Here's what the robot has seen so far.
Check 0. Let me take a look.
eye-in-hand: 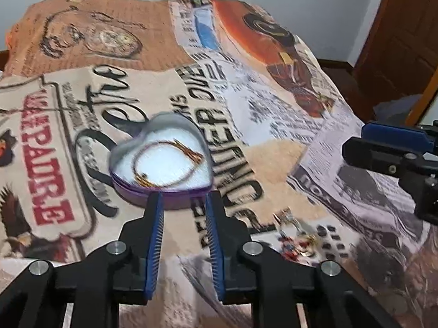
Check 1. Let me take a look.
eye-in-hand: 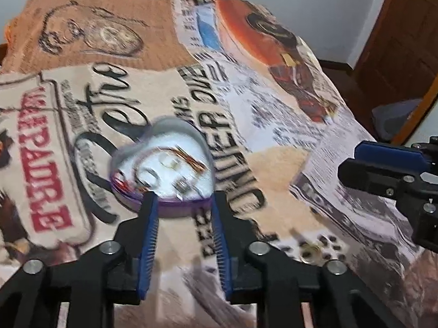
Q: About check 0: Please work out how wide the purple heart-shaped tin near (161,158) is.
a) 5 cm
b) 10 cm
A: b) 10 cm
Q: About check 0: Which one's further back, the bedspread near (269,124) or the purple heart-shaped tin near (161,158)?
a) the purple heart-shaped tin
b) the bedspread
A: b) the bedspread
